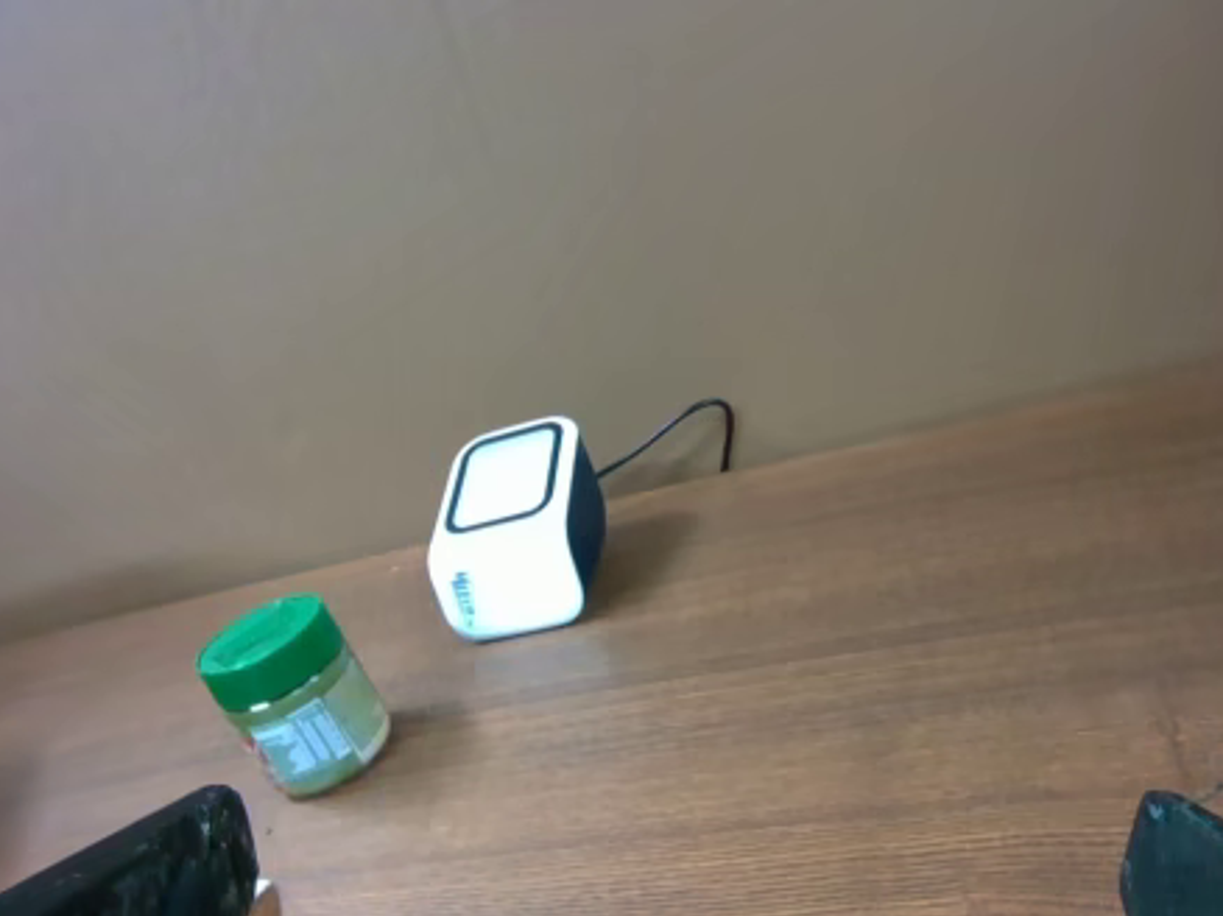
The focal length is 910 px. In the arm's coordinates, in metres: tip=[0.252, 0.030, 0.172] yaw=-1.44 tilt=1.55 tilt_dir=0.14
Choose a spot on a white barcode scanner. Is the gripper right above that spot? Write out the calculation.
White barcode scanner: pixel (520, 515)
Where the gripper would land: below the image
Offset right in the image ≈ -0.145 m
Offset up in the image ≈ 0.396 m
Image right, in the arm's axes = (cos(yaw), sin(yaw)) = (cos(-1.44), sin(-1.44)) = (0.130, -0.991)
Image up, in the arm's axes = (-sin(yaw), cos(yaw)) = (0.991, 0.130)
Move = offset right × image right + offset up × image up = -0.145 × (0.130, -0.991) + 0.396 × (0.991, 0.130) = (0.374, 0.195) m
New position = tip + move = (0.252, 0.030) + (0.374, 0.195) = (0.626, 0.225) m
Distance to move = √(0.374² + 0.195²) = 0.422 m
Lined up (within 0.02 m)? 0.422 ≥ 0.02, so no
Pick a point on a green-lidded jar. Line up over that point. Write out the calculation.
Green-lidded jar: pixel (286, 680)
Where the gripper would land: below the image
Offset right in the image ≈ -0.241 m
Offset up in the image ≈ 0.277 m
Image right, in the arm's axes = (cos(yaw), sin(yaw)) = (cos(-1.44), sin(-1.44)) = (0.130, -0.991)
Image up, in the arm's axes = (-sin(yaw), cos(yaw)) = (0.991, 0.130)
Move = offset right × image right + offset up × image up = -0.241 × (0.130, -0.991) + 0.277 × (0.991, 0.130) = (0.243, 0.275) m
New position = tip + move = (0.252, 0.030) + (0.243, 0.275) = (0.495, 0.305) m
Distance to move = √(0.243² + 0.275²) = 0.367 m
Lined up already (within 0.02 m)? 0.367 ≥ 0.02, so no
